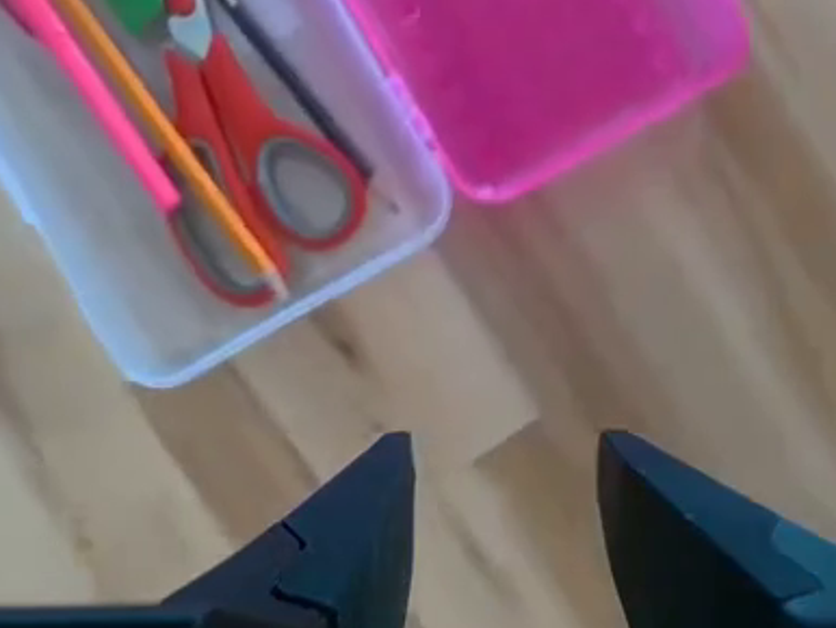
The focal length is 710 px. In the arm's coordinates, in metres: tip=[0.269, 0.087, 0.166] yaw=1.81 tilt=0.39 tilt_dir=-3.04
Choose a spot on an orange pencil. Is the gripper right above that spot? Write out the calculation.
Orange pencil: at (189, 165)
Spot straight below the gripper: (453, 398)
Error right in the image ≈ -0.099 m
Error up in the image ≈ 0.087 m
Image right, in the arm's axes = (cos(yaw), sin(yaw)) = (cos(1.81), sin(1.81)) = (-0.237, 0.972)
Image up, in the arm's axes = (-sin(yaw), cos(yaw)) = (-0.972, -0.237)
Move = error right × image right + error up × image up = -0.099 × (-0.237, 0.972) + 0.087 × (-0.972, -0.237) = (-0.061, -0.117) m
New position = tip + move = (0.269, 0.087) + (-0.061, -0.117) = (0.208, -0.030) m
Length of the move = √((-0.061)² + (-0.117)²) = 0.132 m
Lined up (within 0.02 m)? 0.132 ≥ 0.02, so no
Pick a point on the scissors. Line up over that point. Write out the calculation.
Scissors: at (291, 182)
Spot straight below the gripper: (453, 398)
Error right in the image ≈ -0.063 m
Error up in the image ≈ 0.083 m
Image right, in the arm's axes = (cos(yaw), sin(yaw)) = (cos(1.81), sin(1.81)) = (-0.237, 0.972)
Image up, in the arm's axes = (-sin(yaw), cos(yaw)) = (-0.972, -0.237)
Move = error right × image right + error up × image up = -0.063 × (-0.237, 0.972) + 0.083 × (-0.972, -0.237) = (-0.066, -0.081) m
New position = tip + move = (0.269, 0.087) + (-0.066, -0.081) = (0.203, 0.006) m
Length of the move = √((-0.066)² + (-0.081)²) = 0.104 m
Lined up to begin with (within 0.02 m)? 0.104 ≥ 0.02, so no
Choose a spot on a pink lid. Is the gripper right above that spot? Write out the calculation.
Pink lid: at (546, 44)
Spot straight below the gripper: (453, 398)
Error right in the image ≈ 0.038 m
Error up in the image ≈ 0.145 m
Image right, in the arm's axes = (cos(yaw), sin(yaw)) = (cos(1.81), sin(1.81)) = (-0.237, 0.972)
Image up, in the arm's axes = (-sin(yaw), cos(yaw)) = (-0.972, -0.237)
Move = error right × image right + error up × image up = 0.038 × (-0.237, 0.972) + 0.145 × (-0.972, -0.237) = (-0.150, 0.003) m
New position = tip + move = (0.269, 0.087) + (-0.150, 0.003) = (0.119, 0.090) m
Length of the move = √((-0.150)² + 0.003²) = 0.150 m
Lined up (within 0.02 m)? 0.150 ≥ 0.02, so no
